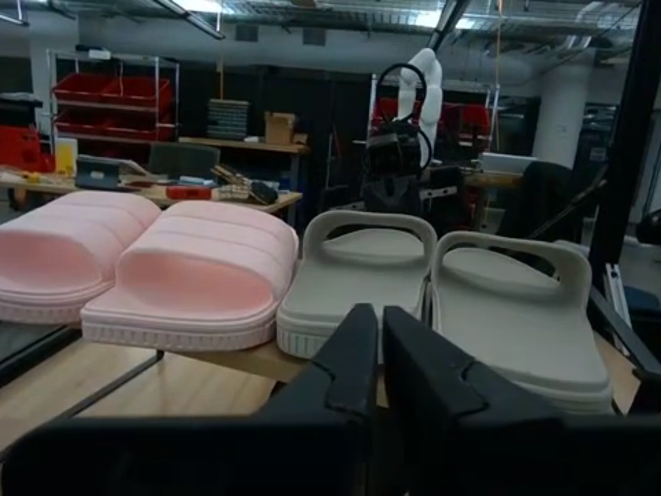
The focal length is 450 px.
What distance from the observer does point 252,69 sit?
460.3 cm

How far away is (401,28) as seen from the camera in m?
4.577

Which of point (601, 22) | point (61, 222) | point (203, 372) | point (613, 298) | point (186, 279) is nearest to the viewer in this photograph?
point (186, 279)

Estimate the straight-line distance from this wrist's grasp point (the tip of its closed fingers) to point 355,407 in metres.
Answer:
0.050

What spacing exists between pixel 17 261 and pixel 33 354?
28.2 centimetres

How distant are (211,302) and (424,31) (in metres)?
5.012

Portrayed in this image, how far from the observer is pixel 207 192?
230.8 centimetres

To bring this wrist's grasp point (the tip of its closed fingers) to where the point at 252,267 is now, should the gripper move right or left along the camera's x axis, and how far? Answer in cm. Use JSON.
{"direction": "left", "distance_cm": 5.6}

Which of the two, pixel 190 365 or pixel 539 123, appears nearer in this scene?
pixel 190 365

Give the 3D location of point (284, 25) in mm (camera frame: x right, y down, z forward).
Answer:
(-468, -2263, 4548)

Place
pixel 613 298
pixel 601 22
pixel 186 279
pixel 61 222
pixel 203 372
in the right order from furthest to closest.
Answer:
1. pixel 601 22
2. pixel 613 298
3. pixel 203 372
4. pixel 61 222
5. pixel 186 279

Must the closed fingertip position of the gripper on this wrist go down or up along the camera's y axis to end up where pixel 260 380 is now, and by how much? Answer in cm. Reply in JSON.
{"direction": "down", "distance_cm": 12.6}

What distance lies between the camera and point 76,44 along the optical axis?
4529 mm

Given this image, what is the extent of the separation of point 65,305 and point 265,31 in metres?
4.896

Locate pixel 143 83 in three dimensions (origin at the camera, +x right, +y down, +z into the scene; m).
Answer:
(-1.882, -1.661, 4.528)

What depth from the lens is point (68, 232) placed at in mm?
266

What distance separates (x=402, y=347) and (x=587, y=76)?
16.540ft

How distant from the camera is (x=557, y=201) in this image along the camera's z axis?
6.764ft

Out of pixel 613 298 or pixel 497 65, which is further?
pixel 497 65

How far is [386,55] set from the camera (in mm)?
4625

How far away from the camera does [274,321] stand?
243 millimetres

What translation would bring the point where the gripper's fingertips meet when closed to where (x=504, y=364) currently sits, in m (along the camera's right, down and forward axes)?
(0.064, 0.031, 0.083)

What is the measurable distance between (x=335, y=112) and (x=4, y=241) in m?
4.525

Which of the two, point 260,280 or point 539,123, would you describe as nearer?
point 260,280

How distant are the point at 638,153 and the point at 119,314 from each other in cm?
74.4

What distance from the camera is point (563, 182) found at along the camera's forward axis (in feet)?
6.780

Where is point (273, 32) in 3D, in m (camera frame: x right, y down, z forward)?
(-0.581, -2.199, 4.563)
